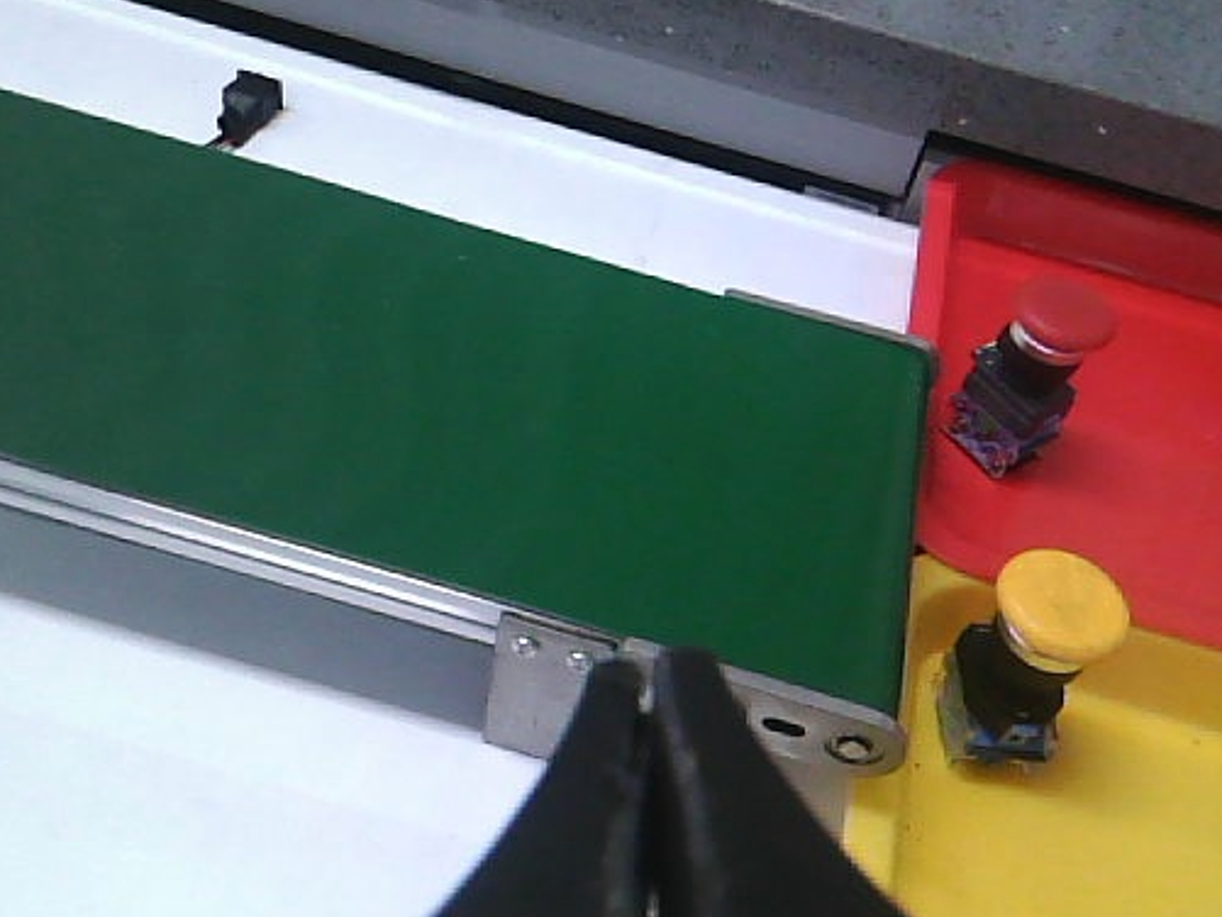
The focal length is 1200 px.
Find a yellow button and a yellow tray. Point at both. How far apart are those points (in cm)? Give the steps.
Yellow button: at (1062, 608), depth ≈ 34.2 cm
Yellow tray: at (1215, 867), depth ≈ 37.8 cm
Difference across the image ≈ 10.4 cm
Depth difference = 37.8 - 34.2 = 3.6 cm
Distance = √(difference across the image² + depth difference²) = √(10.4² + 3.6²) = 11.0 cm
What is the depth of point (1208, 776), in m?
0.399
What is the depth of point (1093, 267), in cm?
57.9
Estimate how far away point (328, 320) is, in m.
0.383
